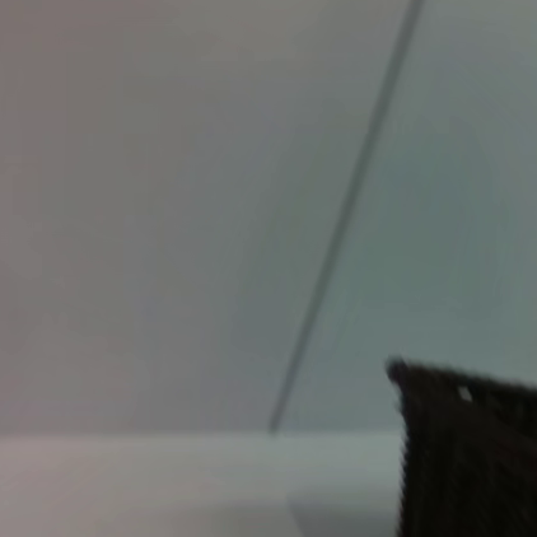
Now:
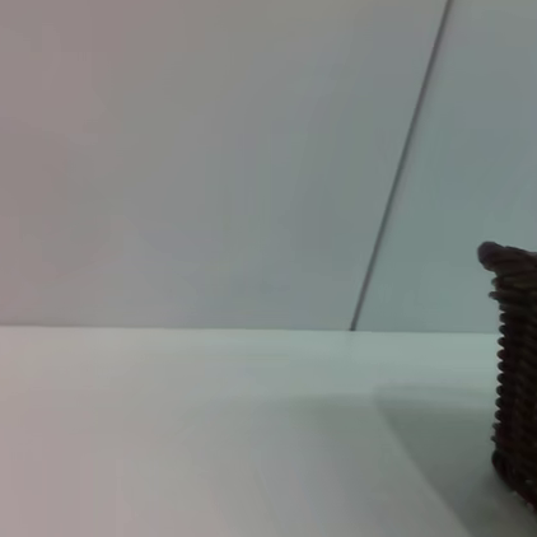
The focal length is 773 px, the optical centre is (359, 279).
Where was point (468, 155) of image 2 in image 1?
[385, 268]
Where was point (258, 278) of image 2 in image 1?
[181, 382]
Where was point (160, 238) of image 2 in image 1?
[86, 346]
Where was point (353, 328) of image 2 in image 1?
[274, 430]
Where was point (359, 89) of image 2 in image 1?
[282, 209]
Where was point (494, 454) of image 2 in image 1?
out of view
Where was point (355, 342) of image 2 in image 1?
[276, 446]
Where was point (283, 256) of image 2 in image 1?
[205, 361]
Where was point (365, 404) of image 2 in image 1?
[280, 509]
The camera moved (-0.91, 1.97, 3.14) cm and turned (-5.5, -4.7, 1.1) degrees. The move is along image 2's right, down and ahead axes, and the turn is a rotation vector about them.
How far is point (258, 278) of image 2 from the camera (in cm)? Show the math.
Match in image 1: (181, 382)
Lens distortion: small
Corrected for the turn = (181, 382) rotated by (5.5, 4.7, -1.1) degrees = (249, 309)
Parallax in y = 309 - 278 = 31 px
Pixels from centre = 309 - 279 = 30 px
Depth = (focal length × move down - pixels from centre × move ahead) / parallax = (773 × 1.97 - 30 × 3.14) / 31 = (1522.81 - 94.2) / 31 = 1428.61 / 31 = 46.1 cm
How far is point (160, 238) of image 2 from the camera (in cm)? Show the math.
Match in image 1: (86, 346)
Lens distortion: small
Corrected for the turn = (86, 346) rotated by (5.5, 4.7, -1.1) degrees = (157, 275)
Parallax in y = 275 - 238 = 37 px
Pixels from centre = 275 - 279 = -4 px
Depth = (focal length × move down - pixels from centre × move ahead) / parallax = (773 × 1.97 - (-4) × 3.14) / 37 = (1522.81 - (-12.56)) / 37 = 1535.37 / 37 = 41.5 cm
